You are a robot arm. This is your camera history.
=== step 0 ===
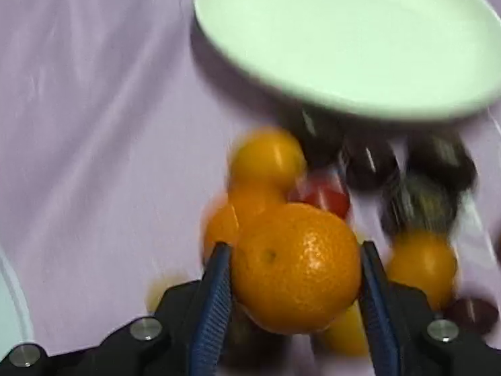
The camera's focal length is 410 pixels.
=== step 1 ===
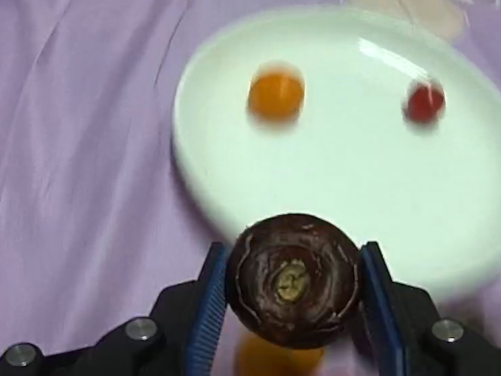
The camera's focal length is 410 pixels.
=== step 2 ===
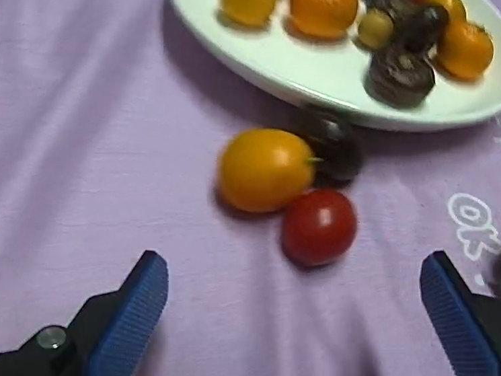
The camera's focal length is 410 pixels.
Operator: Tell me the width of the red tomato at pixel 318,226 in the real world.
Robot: 30 millimetres
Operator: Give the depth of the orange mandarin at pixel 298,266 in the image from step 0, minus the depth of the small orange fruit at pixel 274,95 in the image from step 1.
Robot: -168 millimetres
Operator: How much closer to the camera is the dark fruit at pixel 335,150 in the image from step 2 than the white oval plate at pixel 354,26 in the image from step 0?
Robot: 151 millimetres
